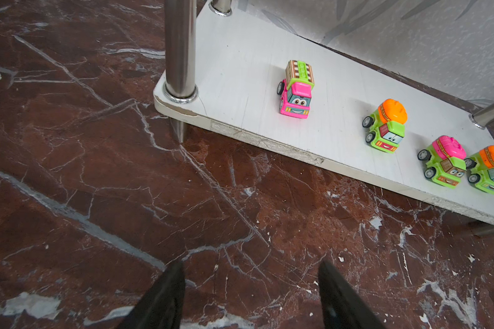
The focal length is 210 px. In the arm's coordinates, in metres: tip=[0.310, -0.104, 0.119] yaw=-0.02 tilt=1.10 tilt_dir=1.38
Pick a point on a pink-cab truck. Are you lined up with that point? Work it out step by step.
Pink-cab truck: at (293, 90)
Going straight down, the gripper lands at: (211, 292)
Error right in the picture ~ 0.048 m
Error up in the picture ~ 0.151 m
Picture right, in the arm's axes = (cos(yaw), sin(yaw)) = (cos(-0.02), sin(-0.02)) = (1.000, -0.020)
Picture up, in the arm's axes = (-sin(yaw), cos(yaw)) = (0.020, 1.000)
Move = error right * picture right + error up * picture up = 0.048 * (1.000, -0.020) + 0.151 * (0.020, 1.000) = (0.051, 0.150) m
Goal = tip + move = (0.310, -0.104) + (0.051, 0.150) = (0.361, 0.046) m
Distance to move = sqrt(0.051**2 + 0.150**2) = 0.158 m
Lined up (within 0.02 m)? 0.158 >= 0.02, so no
